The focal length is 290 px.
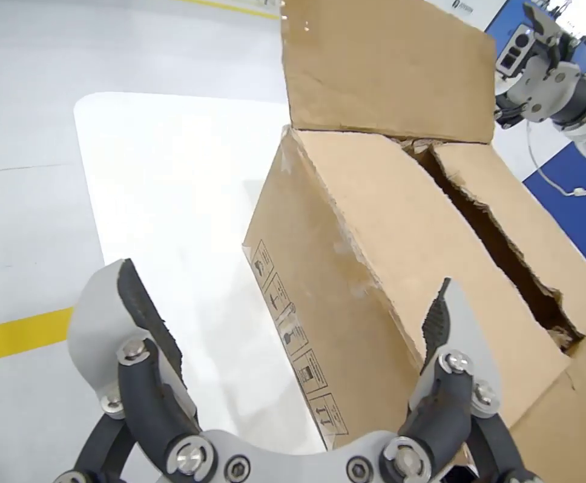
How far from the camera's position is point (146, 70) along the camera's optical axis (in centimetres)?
160.4

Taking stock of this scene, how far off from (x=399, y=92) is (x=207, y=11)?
8.724ft

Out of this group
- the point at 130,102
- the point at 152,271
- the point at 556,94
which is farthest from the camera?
the point at 130,102

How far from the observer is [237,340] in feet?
0.899

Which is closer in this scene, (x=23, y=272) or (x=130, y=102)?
(x=130, y=102)

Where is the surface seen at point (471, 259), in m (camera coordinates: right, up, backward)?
(0.131, -0.013, -0.209)

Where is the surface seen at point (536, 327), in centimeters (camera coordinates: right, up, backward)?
(17.1, -5.9, -19.0)

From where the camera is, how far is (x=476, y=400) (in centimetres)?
7.8

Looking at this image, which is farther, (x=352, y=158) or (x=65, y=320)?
(x=65, y=320)

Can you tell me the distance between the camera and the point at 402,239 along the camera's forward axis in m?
0.197

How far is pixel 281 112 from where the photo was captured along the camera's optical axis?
53.4 cm

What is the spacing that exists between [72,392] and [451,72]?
102.8 centimetres

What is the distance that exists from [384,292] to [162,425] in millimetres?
133

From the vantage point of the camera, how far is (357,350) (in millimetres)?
189

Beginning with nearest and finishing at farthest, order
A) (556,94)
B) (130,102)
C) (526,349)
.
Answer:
1. (526,349)
2. (556,94)
3. (130,102)

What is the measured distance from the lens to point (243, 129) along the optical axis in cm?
46.5

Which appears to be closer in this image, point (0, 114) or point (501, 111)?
point (501, 111)

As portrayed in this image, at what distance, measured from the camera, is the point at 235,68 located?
1.921m

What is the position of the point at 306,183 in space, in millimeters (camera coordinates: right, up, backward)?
(10, 41, -211)

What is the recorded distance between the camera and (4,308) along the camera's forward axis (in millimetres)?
770

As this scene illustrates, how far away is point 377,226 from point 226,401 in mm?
191

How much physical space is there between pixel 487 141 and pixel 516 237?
157 millimetres

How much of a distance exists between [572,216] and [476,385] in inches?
54.55
